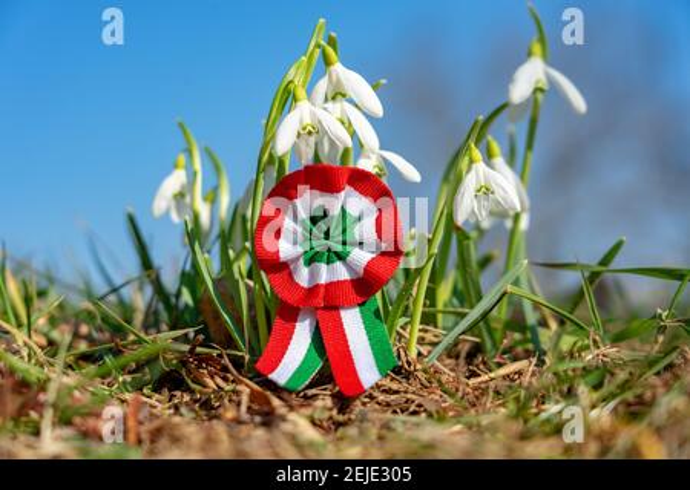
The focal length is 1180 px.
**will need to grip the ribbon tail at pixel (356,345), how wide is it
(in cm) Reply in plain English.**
The span of the ribbon tail at pixel (356,345) from edge to edge is 1.9cm.

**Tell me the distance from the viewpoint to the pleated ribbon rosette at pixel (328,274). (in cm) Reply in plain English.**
From the lens, the pleated ribbon rosette at pixel (328,274) is about 37.4cm away.

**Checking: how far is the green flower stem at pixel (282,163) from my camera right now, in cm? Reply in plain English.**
From where the picture was taken, the green flower stem at pixel (282,163) is about 38.7cm away.

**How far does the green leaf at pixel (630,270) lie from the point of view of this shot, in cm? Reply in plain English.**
Along the camera's viewing axis, the green leaf at pixel (630,270) is 41.5cm out.

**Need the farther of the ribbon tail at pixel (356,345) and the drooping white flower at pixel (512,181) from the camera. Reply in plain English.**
Of the ribbon tail at pixel (356,345) and the drooping white flower at pixel (512,181), the more remote from the camera is the drooping white flower.

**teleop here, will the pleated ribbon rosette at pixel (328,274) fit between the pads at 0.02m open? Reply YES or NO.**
NO

